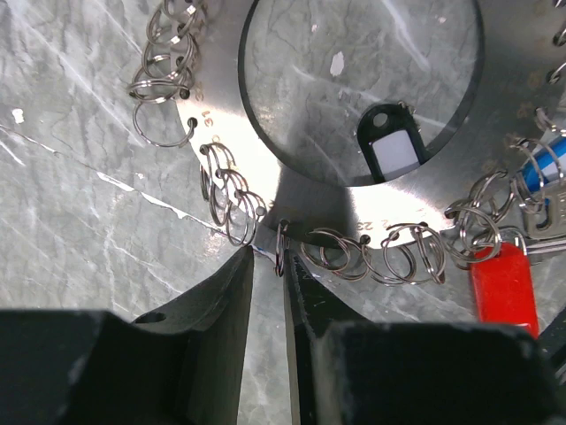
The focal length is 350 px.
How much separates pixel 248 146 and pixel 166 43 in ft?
0.167

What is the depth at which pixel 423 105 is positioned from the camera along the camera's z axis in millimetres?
129

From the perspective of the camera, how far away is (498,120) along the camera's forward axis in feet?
0.410

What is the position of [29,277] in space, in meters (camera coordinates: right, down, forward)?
(-0.137, 0.034, 0.186)

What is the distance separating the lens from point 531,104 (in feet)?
0.402

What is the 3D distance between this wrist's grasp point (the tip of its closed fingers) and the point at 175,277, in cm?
5.4

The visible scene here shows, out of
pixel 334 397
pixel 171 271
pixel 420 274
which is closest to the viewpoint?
pixel 334 397

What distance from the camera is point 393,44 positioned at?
0.124 metres

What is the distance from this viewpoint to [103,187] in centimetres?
16.1

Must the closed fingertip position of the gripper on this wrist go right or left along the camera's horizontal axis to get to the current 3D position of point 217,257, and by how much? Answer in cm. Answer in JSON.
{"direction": "left", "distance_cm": 2.5}

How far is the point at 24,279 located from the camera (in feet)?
0.613

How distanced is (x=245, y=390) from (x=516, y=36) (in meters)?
0.201

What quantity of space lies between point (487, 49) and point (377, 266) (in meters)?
0.092

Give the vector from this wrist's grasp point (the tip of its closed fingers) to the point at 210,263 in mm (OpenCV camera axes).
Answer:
(-28, 6, 17)

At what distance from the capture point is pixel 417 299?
0.157m

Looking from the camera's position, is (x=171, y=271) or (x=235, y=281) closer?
(x=235, y=281)

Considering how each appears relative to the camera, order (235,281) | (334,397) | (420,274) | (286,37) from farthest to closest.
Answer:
(420,274)
(286,37)
(235,281)
(334,397)

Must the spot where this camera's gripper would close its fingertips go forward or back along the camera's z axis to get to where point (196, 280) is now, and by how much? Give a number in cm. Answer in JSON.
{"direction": "forward", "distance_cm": 2.1}

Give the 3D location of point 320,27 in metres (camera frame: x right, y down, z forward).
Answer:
(0.014, -0.068, 0.126)

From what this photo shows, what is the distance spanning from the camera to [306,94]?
13.4 cm

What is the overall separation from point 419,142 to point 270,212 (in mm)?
66

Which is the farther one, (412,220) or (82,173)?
(82,173)

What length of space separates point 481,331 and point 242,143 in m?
0.120

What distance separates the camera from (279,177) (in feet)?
0.470

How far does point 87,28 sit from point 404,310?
0.181 metres

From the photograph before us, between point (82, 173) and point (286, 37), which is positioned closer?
point (286, 37)

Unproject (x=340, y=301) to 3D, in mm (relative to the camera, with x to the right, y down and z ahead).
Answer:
(15, 23, 90)
